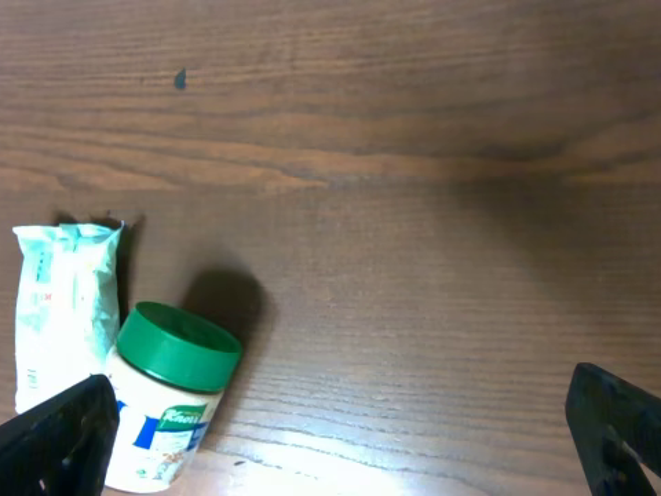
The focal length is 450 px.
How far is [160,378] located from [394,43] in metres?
0.248

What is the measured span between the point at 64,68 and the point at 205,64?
125 mm

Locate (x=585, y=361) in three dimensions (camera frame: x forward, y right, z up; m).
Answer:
(0.241, 0.139, -0.062)

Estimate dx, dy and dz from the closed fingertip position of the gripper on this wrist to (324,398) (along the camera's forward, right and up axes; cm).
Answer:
(17.3, -0.4, -5.6)

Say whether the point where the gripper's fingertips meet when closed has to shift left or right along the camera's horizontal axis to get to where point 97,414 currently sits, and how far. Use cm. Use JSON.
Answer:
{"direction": "left", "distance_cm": 4.7}

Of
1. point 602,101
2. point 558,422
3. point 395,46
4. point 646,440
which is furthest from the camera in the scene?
point 395,46

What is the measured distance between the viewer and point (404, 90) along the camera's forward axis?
0.944 ft

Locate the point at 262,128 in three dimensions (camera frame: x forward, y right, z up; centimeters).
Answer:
(30.5, -4.7, 8.1)

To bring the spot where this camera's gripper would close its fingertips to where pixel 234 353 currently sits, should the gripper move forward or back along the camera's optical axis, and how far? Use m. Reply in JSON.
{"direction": "forward", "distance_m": 0.157}

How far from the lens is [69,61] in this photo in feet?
1.155

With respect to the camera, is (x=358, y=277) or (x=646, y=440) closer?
(x=646, y=440)

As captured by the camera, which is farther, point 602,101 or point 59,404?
point 602,101

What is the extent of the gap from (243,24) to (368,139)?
0.132 metres

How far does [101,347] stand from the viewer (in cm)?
28.0

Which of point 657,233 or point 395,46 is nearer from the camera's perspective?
point 657,233

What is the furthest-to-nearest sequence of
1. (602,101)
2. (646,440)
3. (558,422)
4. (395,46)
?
(395,46)
(602,101)
(558,422)
(646,440)

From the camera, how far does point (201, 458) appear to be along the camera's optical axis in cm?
27.9

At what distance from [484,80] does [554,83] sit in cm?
4.1

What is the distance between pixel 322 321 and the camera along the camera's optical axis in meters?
0.276

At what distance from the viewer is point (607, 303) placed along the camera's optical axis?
24.3cm

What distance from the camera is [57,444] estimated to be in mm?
77

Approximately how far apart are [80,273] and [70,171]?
0.311 feet

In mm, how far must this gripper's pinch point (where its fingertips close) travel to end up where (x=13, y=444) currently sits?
56

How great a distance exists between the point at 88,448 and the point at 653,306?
26.8 centimetres

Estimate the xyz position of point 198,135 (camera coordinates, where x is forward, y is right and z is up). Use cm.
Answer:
(31.5, -9.3, 7.9)

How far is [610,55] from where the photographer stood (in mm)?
263

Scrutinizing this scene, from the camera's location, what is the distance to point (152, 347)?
0.226 meters
